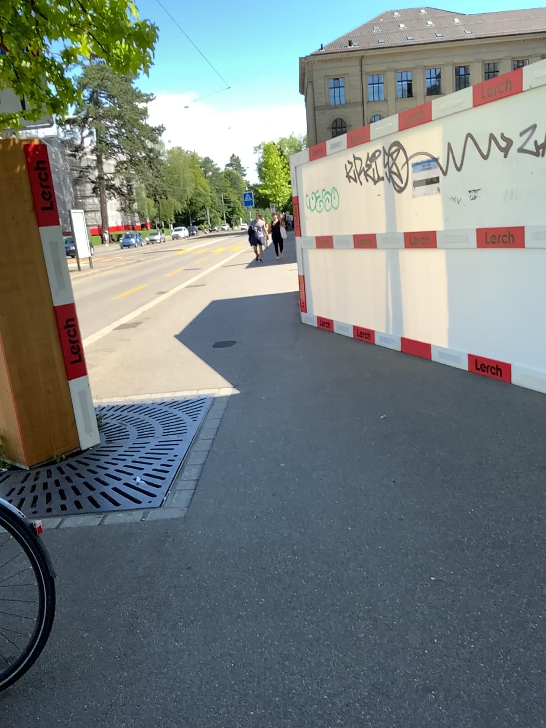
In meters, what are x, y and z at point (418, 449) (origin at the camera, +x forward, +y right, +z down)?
(3.46, 0.82, 0.50)

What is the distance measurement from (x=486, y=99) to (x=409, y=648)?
12.2 ft

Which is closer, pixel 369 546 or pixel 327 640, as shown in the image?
pixel 327 640

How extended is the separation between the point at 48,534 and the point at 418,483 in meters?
1.83

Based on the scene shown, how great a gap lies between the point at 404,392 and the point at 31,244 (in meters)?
2.74

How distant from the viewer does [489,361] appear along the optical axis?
4648 mm

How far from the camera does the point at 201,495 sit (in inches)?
126

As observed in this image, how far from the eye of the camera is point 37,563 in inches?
75.6

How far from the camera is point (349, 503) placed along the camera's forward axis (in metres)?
2.92

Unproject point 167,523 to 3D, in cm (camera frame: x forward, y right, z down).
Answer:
(292, -51, 78)

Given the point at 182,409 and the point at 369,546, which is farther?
the point at 182,409

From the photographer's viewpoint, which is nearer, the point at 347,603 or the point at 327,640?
the point at 327,640

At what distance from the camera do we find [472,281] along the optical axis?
473cm

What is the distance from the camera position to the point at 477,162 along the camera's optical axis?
442cm

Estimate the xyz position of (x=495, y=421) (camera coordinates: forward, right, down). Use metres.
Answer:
(3.78, 1.37, 0.37)

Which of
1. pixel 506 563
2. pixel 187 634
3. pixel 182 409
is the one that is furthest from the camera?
pixel 182 409

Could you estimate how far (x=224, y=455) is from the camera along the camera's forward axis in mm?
3707

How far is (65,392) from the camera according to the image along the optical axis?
162 inches

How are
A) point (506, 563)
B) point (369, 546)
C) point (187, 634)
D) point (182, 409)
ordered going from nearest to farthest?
1. point (187, 634)
2. point (506, 563)
3. point (369, 546)
4. point (182, 409)

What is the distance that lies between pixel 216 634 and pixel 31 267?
2.61 m

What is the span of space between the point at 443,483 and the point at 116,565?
1.59m

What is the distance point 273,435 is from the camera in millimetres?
3941

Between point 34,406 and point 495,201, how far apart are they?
3.43 m
